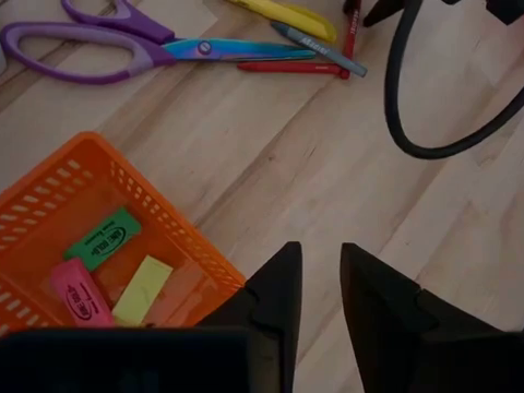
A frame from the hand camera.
Q1. Would pushing the green eraser toward the gripper mean moving it leftward in the camera's view?
A) no
B) yes
A1. A)

Q2. If the image centre were the origin and the x-axis pointed right, would the green eraser's x value be positive or negative?
A) positive
B) negative
A2. B)

